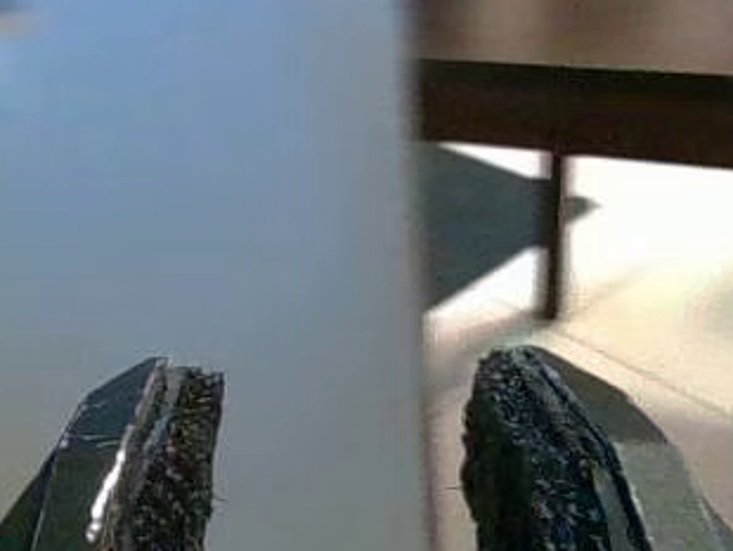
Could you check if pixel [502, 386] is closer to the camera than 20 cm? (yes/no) Yes
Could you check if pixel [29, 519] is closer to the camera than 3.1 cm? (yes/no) No
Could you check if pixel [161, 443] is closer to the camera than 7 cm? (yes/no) No
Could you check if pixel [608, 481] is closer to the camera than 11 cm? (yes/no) Yes
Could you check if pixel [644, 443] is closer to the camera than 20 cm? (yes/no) Yes
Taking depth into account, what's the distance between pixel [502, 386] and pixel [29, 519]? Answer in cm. Approximately 4.9 cm.
